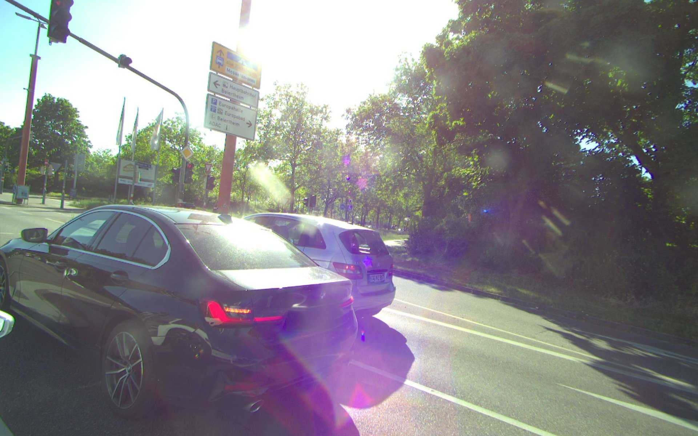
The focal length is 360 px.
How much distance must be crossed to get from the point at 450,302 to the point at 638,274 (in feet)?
20.7

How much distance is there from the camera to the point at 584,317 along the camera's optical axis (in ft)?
29.8

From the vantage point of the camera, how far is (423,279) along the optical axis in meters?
12.8

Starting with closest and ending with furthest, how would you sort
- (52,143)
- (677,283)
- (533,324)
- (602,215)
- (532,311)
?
(533,324)
(532,311)
(677,283)
(602,215)
(52,143)

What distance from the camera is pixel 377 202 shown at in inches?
1171

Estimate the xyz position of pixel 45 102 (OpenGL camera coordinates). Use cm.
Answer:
(-4460, 1766, -5242)

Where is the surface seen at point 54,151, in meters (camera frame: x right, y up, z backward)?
(-46.40, 11.49, -56.28)

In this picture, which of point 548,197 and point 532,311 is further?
point 548,197

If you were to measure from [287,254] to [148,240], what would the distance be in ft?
3.73

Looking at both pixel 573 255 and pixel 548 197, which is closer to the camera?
pixel 573 255

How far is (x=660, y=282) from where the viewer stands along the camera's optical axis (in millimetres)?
10540

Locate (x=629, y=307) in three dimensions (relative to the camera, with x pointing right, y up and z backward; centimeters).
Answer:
(800, -219, -1028)

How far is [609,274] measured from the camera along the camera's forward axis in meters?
11.1

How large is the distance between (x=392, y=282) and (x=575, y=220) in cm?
1166

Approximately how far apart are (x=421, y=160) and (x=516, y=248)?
19.8 metres

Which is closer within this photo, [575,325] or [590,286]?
[575,325]

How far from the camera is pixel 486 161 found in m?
12.5

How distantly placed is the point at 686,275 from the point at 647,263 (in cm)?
95

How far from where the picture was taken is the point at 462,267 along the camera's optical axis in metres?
14.6

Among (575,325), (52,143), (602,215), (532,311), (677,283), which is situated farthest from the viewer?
(52,143)

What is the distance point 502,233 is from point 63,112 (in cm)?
6564

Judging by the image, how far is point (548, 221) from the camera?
1473 cm

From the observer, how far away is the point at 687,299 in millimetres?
10321
